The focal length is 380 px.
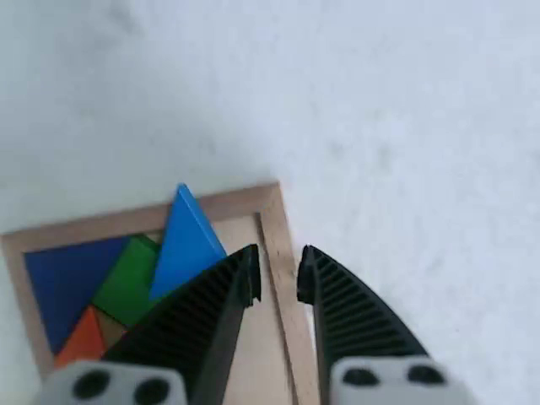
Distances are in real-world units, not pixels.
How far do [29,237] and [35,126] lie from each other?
0.153ft

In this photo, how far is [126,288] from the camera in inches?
6.38

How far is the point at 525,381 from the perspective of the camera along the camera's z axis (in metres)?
0.16

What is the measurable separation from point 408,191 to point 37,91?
0.15 metres

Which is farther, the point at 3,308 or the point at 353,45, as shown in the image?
the point at 3,308

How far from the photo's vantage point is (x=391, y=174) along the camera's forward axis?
0.15 meters

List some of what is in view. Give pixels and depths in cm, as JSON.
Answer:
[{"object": "light blue triangle", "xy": [183, 240], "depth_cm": 15.5}]

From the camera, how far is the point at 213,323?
0.305 feet

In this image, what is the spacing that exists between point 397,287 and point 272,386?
0.07 m

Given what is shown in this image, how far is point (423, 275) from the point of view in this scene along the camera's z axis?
0.511ft

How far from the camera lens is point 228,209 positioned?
6.07 inches

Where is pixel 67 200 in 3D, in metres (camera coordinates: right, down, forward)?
(-0.087, -0.001, 0.157)

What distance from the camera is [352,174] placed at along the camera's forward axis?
5.87 inches

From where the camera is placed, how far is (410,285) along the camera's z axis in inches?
6.18

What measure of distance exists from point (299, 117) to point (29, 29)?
10.9cm

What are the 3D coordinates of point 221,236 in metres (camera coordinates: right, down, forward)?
(-0.024, 0.014, 0.157)
